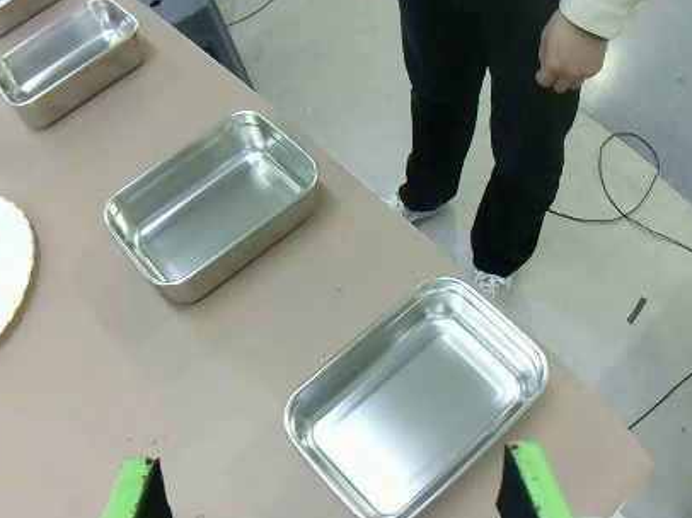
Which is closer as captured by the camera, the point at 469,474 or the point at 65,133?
the point at 469,474

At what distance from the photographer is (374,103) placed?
191.4 centimetres

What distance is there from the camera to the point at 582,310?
59.01 inches

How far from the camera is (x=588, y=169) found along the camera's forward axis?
1721 mm

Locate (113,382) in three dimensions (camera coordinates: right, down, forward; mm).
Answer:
(-208, 110, 518)

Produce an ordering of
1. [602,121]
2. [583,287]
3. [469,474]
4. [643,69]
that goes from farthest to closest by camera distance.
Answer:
[643,69] → [602,121] → [583,287] → [469,474]

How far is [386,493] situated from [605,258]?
1.325 meters

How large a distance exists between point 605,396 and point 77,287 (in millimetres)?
1250

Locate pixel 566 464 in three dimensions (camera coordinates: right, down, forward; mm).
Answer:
(183, 164, 463)

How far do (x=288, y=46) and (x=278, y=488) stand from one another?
6.145 ft

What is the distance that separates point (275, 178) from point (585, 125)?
1496 mm

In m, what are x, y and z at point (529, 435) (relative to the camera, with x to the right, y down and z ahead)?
(0.152, 0.142, 0.477)

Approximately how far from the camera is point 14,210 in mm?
606

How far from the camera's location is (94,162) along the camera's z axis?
2.134ft

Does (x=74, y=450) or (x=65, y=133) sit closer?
(x=74, y=450)

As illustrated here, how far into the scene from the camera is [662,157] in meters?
1.732

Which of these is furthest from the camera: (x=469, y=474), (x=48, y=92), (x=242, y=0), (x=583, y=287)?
(x=242, y=0)

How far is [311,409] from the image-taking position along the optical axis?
1.506ft

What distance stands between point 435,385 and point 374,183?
1307 millimetres

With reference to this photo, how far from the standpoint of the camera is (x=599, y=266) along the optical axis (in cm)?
155.6

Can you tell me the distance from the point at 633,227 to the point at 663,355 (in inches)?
15.02

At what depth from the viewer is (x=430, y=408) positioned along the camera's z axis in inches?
18.78

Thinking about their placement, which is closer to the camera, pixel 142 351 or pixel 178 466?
pixel 178 466
